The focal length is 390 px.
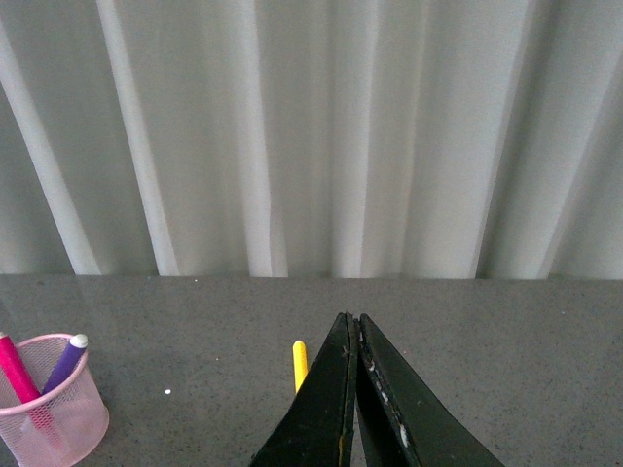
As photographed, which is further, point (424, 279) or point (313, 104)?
point (424, 279)

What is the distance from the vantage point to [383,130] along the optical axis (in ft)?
1.735

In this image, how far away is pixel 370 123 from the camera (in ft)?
1.689

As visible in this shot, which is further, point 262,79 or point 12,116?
point 12,116

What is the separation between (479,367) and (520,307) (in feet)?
0.507

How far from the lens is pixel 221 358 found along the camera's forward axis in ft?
1.583

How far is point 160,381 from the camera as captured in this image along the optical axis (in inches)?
17.76

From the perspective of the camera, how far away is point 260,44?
1.529 ft

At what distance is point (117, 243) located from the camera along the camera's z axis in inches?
25.86

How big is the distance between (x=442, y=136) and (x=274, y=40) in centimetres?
25.7

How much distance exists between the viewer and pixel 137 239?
0.667m

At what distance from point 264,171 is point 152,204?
180mm

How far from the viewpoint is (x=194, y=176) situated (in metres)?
0.583

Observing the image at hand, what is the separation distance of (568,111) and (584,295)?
0.282 m

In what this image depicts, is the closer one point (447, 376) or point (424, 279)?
point (447, 376)

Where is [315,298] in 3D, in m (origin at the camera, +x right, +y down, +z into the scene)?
(0.006, 0.092, 0.596)

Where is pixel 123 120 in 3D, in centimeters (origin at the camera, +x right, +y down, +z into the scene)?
(-27.5, -17.2, 56.1)
